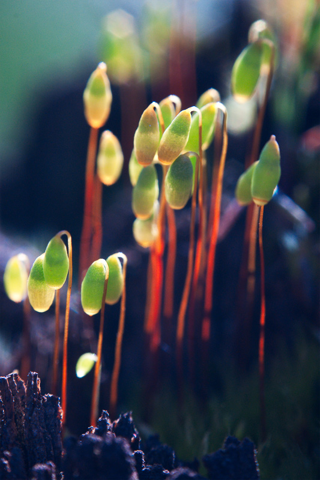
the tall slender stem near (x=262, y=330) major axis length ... 1.3 cm
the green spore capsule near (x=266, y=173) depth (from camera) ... 2.6 cm
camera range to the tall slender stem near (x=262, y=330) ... 2.9 cm
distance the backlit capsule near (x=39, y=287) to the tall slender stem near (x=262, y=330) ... 1.2 cm
